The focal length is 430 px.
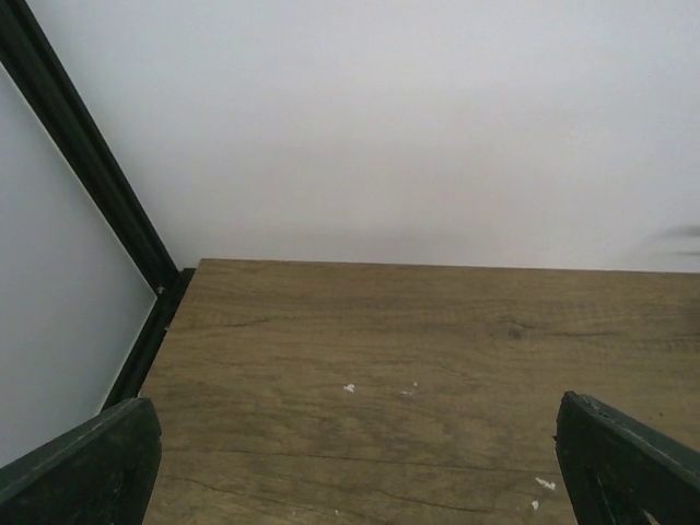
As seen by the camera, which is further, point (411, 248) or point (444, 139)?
point (411, 248)

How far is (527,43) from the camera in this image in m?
0.318

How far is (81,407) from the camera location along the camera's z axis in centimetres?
44.7

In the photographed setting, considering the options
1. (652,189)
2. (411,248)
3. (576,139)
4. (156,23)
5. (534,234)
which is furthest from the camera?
(411,248)

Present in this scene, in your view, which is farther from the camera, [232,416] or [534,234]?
[534,234]

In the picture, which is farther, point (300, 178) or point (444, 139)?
point (300, 178)

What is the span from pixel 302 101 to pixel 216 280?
0.254 metres

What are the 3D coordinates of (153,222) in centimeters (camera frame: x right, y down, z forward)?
(-24.1, -5.2, 51.3)

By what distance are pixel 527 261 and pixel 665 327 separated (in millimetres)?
149

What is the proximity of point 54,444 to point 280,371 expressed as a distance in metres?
0.373

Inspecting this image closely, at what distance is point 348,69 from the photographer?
1.143 ft

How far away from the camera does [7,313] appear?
36.0 centimetres

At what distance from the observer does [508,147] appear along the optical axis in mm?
387

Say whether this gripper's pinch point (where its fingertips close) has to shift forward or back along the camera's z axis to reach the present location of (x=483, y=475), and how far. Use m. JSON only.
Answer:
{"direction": "forward", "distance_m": 0.258}

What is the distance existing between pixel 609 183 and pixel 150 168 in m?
0.462

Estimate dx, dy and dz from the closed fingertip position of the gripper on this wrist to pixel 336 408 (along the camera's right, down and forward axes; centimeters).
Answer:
(-1.8, 9.9, 30.7)

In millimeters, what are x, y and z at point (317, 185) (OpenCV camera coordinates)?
(-38, -84, 444)

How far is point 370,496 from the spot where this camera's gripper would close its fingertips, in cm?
29.7

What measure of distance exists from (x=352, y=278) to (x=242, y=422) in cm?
20.1

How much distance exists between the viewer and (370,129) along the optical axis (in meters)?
0.389

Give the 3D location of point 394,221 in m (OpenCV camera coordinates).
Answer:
(0.044, -0.049, 0.472)

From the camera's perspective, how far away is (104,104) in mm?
397

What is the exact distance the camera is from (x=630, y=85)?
1.097ft

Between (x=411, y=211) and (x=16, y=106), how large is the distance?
0.370m

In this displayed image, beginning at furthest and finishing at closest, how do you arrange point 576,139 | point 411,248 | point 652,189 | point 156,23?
point 411,248
point 652,189
point 576,139
point 156,23

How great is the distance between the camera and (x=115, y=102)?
0.394m

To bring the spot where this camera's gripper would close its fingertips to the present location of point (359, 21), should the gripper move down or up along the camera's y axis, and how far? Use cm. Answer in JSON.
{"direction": "up", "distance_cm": 21.9}
